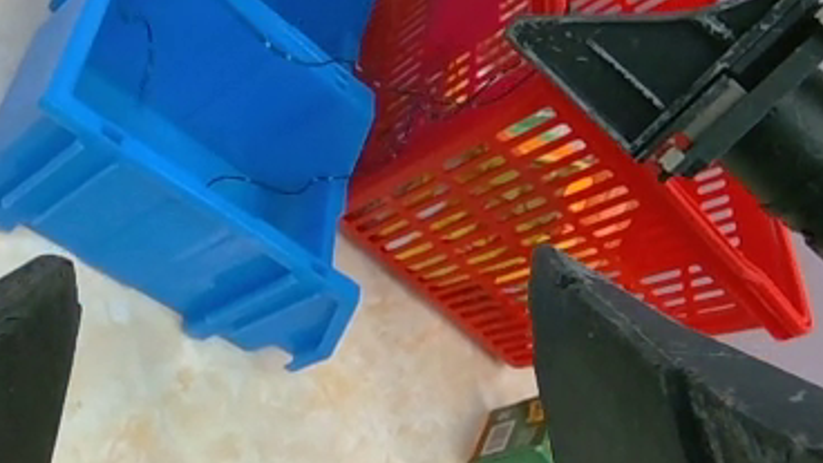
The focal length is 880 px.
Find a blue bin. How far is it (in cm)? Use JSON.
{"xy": [175, 137], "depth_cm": 58.9}
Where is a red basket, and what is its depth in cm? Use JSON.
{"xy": [488, 168], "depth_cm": 57.9}
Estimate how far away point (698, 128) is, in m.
0.354
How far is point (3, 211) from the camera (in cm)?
44.7
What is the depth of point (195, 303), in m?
0.516
